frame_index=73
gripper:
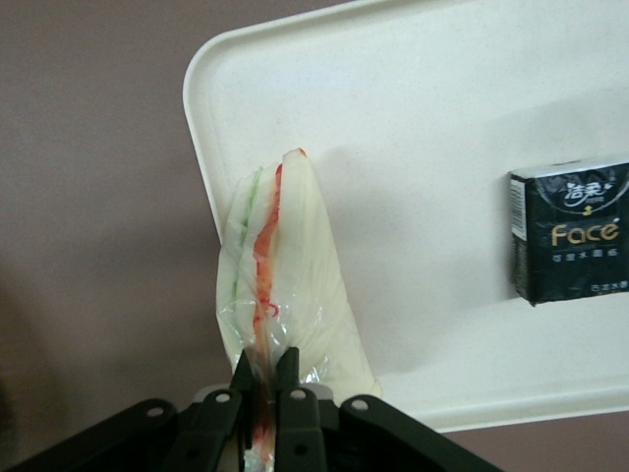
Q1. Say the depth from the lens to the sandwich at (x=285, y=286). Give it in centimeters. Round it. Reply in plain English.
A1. The sandwich at (x=285, y=286) appears at a camera distance of 16 cm.

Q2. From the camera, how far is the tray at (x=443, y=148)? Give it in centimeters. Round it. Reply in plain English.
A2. The tray at (x=443, y=148) is at a depth of 22 cm.

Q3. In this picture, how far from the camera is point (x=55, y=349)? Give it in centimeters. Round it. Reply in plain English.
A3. Point (x=55, y=349) is at a depth of 27 cm.

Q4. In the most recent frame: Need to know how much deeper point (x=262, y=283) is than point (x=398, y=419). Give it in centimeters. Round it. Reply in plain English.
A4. Relative to point (x=398, y=419), point (x=262, y=283) is further back by 6 cm.

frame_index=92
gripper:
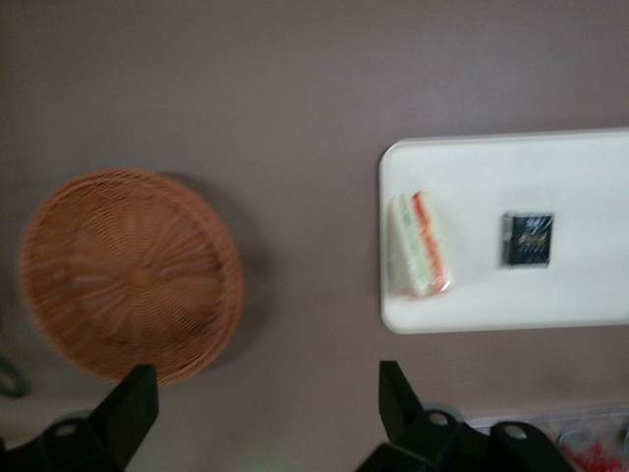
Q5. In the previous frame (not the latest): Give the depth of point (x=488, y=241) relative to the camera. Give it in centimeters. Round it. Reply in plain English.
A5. The camera is separated from point (x=488, y=241) by 23 cm.

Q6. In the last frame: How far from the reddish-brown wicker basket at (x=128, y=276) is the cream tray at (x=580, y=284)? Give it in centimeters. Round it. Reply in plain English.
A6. In the real scene, the cream tray at (x=580, y=284) and the reddish-brown wicker basket at (x=128, y=276) are separated by 64 cm, point to point.

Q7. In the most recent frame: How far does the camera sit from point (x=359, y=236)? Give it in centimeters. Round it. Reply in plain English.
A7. The distance between the lens and point (x=359, y=236) is 53 cm.

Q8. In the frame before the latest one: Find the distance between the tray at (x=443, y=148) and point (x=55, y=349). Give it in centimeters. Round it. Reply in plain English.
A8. The real-world distance between the tray at (x=443, y=148) and point (x=55, y=349) is approximately 30 cm.

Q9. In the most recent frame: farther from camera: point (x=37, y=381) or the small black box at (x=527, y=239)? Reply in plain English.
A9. Between the small black box at (x=527, y=239) and point (x=37, y=381), the one that lies farther from the camera is point (x=37, y=381).

